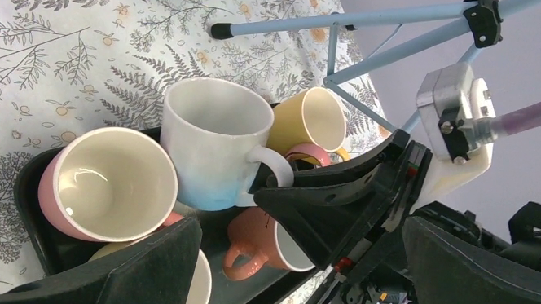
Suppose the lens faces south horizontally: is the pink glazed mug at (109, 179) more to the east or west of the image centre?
East
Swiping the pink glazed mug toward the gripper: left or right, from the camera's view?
Right
